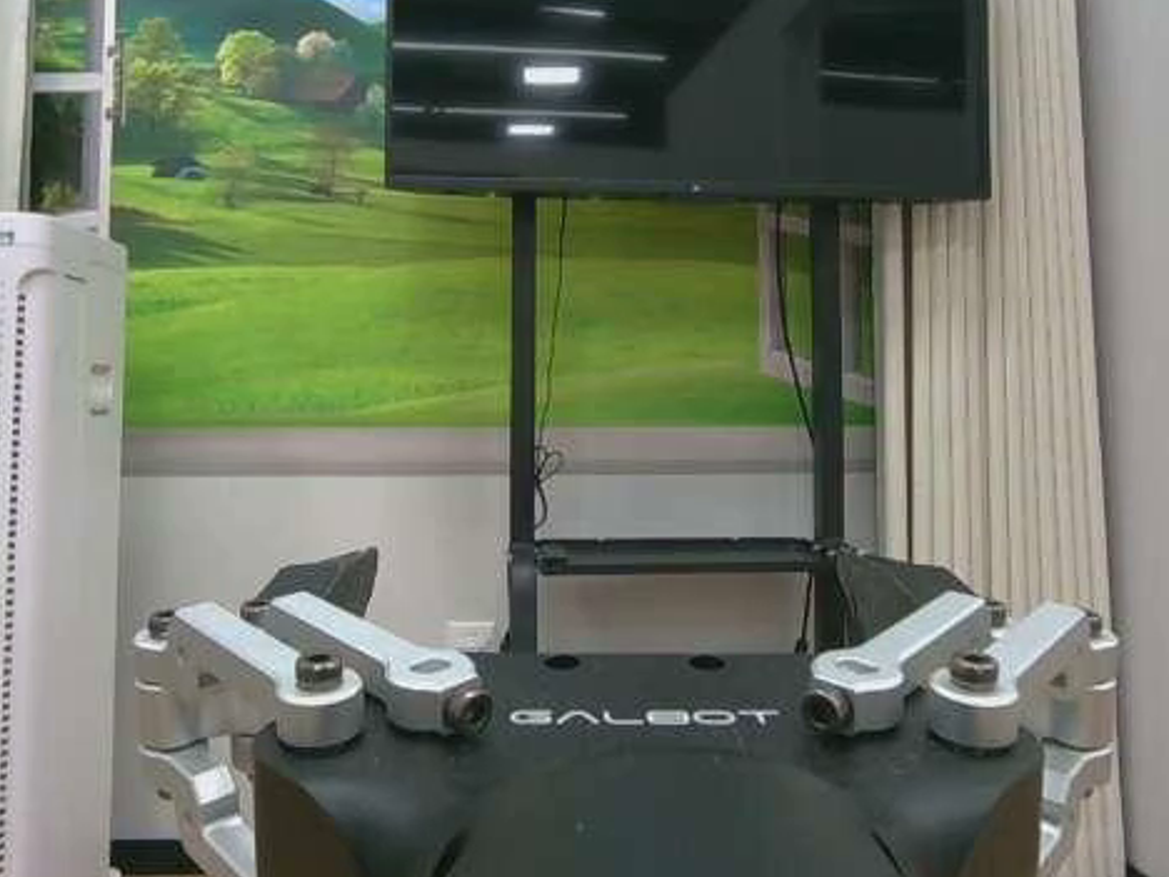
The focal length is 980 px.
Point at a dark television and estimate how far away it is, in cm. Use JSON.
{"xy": [688, 18], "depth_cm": 152.3}
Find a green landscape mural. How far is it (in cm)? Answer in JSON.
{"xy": [278, 238], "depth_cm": 173.2}
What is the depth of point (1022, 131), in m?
1.65
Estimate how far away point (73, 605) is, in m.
1.31
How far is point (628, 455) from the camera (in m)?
1.74
